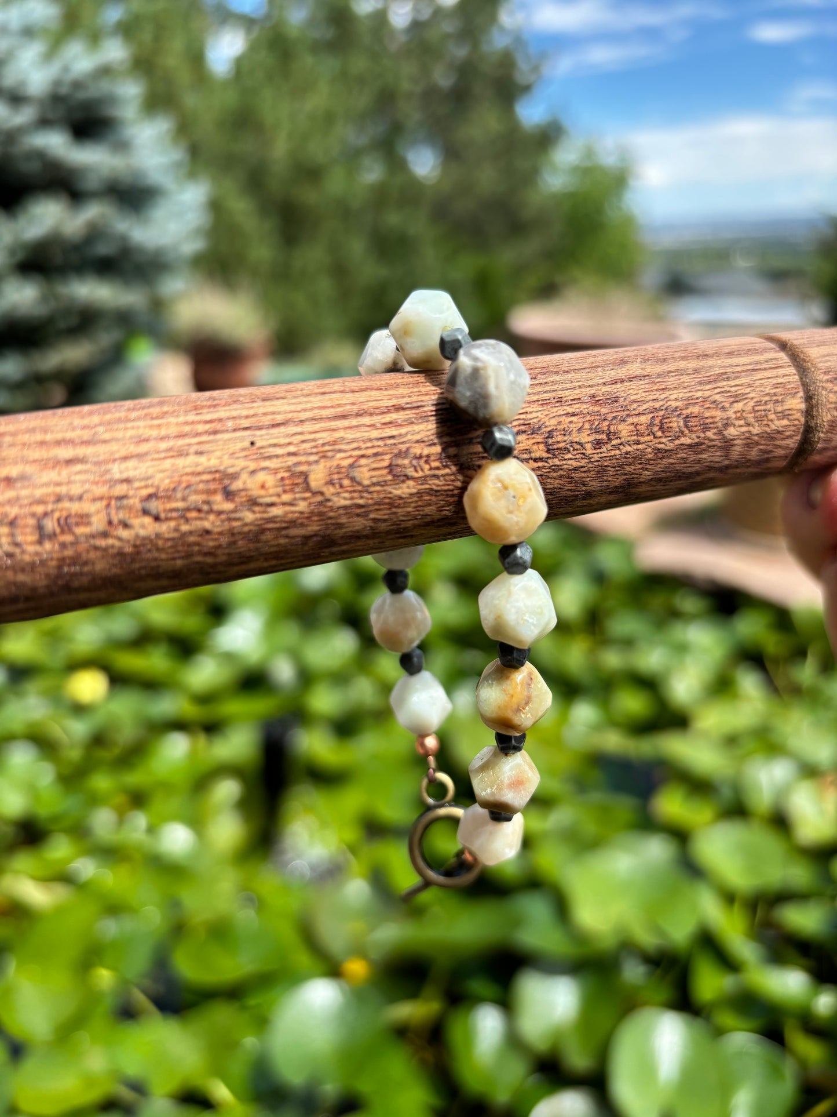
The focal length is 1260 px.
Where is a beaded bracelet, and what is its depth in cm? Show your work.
Position in the image: (501, 599)
Endpoints: (448, 295), (479, 872)
Apparent span = √((479 - 448)² + (872 - 295)²) = 578 px
Actual span ≈ 7.7 cm
Depth = focal length · actual span / apparent span = 1260 · 7.7 / 578 = 16.8 cm
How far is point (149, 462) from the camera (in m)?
0.14
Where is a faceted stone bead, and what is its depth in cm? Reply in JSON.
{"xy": [504, 502], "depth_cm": 14.7}
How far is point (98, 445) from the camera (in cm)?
13.9
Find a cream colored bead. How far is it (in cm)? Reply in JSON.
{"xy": [488, 382], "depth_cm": 14.3}
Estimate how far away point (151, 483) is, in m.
0.14
